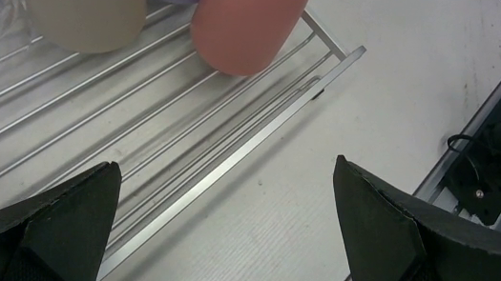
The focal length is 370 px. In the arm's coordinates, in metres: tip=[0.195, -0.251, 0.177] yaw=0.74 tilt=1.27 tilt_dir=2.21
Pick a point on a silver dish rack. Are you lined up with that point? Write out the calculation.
Silver dish rack: at (31, 113)
Spot straight below the gripper: (164, 238)
Gap right in the picture ≈ -0.113 m
Gap up in the picture ≈ 0.090 m
Picture right, in the arm's axes = (cos(yaw), sin(yaw)) = (cos(0.74), sin(0.74)) = (0.738, 0.674)
Picture up, in the arm's axes = (-sin(yaw), cos(yaw)) = (-0.674, 0.738)
Move = gap right * picture right + gap up * picture up = -0.113 * (0.738, 0.674) + 0.090 * (-0.674, 0.738) = (-0.144, -0.010) m
New position = tip + move = (0.195, -0.251) + (-0.144, -0.010) = (0.051, -0.261) m
Length of the move = sqrt((-0.144)^2 + (-0.010)^2) = 0.144 m
Lined up (within 0.02 m)? 0.144 >= 0.02, so no
